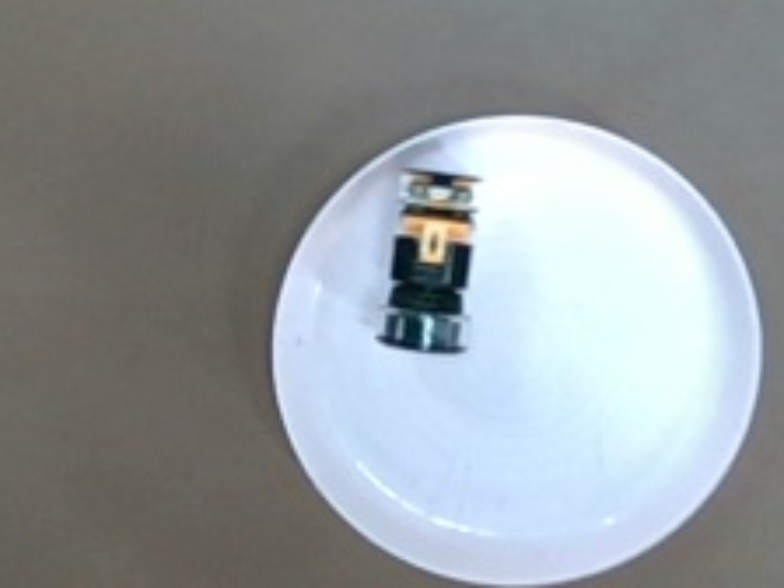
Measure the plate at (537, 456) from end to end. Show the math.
Physical size ≈ 18.4 cm
Opposite edges: (347, 518), (683, 182)
Size in pixels = sqrt((683 - 347)^2 + (518 - 182)^2) = 475 px
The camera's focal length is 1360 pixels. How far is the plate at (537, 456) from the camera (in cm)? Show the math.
Depth = focal length * physical size / size in pixels = 1360 * 18.4 / 475 = 52.7 cm
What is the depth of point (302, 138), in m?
0.53
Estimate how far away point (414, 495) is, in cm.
54.7
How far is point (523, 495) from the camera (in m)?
0.54
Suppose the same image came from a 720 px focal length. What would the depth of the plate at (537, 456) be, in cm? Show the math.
Depth = focal length * physical size / size in pixels = 720 * 18.4 / 475 = 27.9 cm
